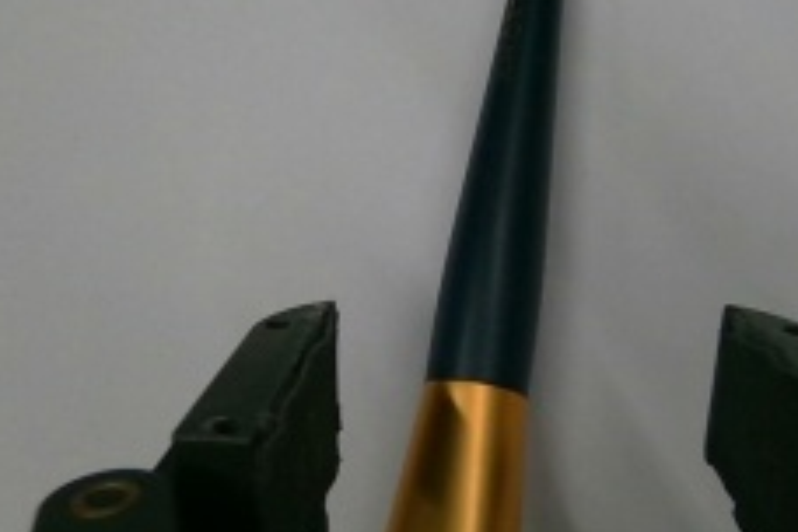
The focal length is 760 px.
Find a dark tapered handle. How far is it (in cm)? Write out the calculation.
Pixel: (502, 211)
Opposite edges: (473, 141), (552, 154)
Size in pixels = √((552 - 473)² + (154 - 141)²) = 80 px
Actual size ≈ 1.4 cm
Depth = focal length × actual size / size in pixels = 760 × 1.4 / 80 = 13.3 cm
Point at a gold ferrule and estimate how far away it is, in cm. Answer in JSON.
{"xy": [446, 526], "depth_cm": 11.0}
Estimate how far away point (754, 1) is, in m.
0.15
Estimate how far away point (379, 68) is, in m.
0.15
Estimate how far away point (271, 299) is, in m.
0.14
